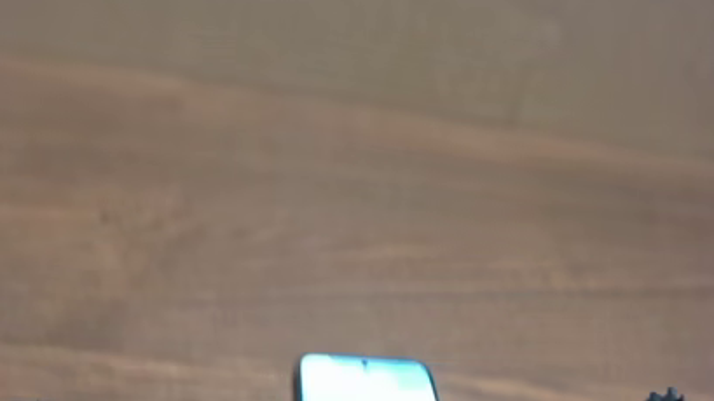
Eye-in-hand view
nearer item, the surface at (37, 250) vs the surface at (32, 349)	the surface at (32, 349)
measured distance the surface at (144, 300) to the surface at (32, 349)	0.064 m
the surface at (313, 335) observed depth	0.325 m
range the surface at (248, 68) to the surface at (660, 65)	0.454 m
